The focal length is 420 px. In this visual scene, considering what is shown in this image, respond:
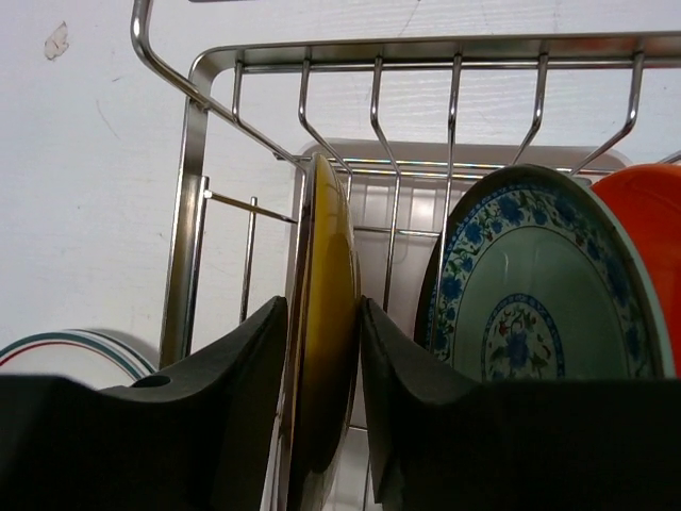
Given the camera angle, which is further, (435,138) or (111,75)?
(111,75)

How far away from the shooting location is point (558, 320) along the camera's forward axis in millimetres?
138

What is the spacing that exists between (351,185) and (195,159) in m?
0.128

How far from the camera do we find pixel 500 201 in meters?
0.168

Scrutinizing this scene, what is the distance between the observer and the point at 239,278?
293mm

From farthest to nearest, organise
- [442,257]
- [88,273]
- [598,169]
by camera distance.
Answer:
[88,273], [598,169], [442,257]

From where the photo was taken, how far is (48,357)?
0.978 feet

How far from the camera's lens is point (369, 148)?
241 millimetres

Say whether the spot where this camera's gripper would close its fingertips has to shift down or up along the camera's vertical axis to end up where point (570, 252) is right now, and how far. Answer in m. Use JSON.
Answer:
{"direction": "up", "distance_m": 0.019}

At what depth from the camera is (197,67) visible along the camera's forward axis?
0.137 metres

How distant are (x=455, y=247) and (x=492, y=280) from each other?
0.029m

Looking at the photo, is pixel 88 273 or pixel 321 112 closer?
pixel 321 112

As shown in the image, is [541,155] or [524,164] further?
[541,155]

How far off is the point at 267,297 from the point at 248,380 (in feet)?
0.677

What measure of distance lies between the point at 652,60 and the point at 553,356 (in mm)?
91

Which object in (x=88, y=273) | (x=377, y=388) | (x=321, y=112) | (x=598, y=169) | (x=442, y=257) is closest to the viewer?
(x=377, y=388)

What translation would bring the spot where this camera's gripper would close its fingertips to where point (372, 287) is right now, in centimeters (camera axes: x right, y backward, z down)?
(2.6, -10.8, -0.1)

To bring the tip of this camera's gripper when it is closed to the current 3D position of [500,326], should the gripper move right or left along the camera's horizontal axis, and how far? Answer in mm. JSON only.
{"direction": "right", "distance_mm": 73}

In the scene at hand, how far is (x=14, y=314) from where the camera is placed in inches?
13.43

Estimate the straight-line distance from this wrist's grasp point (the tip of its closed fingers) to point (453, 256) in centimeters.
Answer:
8.8

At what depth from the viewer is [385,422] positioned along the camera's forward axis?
7.1 centimetres

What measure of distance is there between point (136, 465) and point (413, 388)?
0.044m

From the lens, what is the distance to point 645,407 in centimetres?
3.3

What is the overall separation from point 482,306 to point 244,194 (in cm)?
18.2

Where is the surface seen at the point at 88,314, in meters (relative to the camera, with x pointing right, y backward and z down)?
(-0.197, -0.323, 0.041)

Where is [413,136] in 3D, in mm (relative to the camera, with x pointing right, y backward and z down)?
(46, -266, -80)

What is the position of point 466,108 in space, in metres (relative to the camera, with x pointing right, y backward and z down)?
(0.078, -0.258, -0.096)
